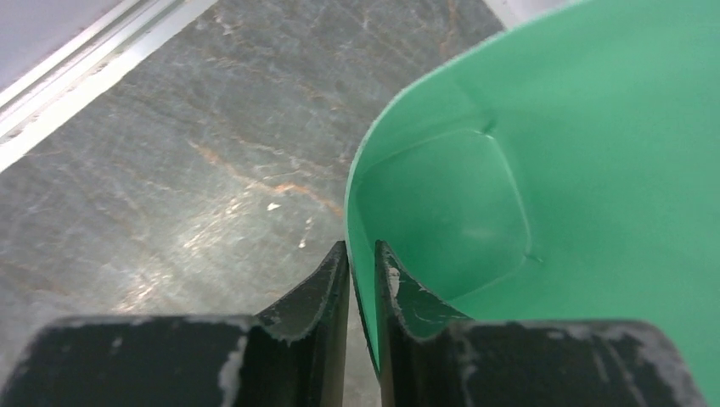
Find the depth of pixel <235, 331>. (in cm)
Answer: approx. 3 centimeters
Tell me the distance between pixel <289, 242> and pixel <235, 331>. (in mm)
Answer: approx. 341 millimeters
